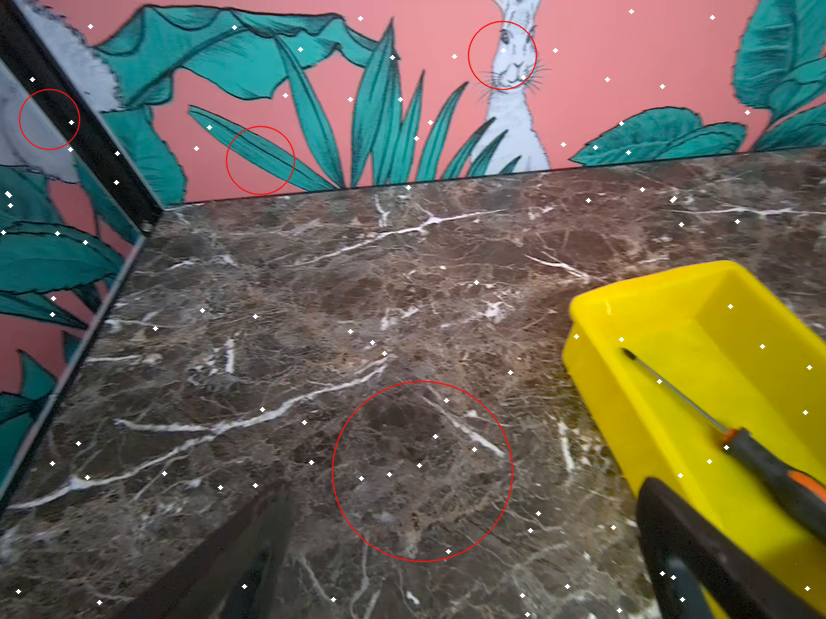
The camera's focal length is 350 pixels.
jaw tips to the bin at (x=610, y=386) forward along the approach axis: 14.1 cm
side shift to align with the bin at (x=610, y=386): Right: 11.1 cm
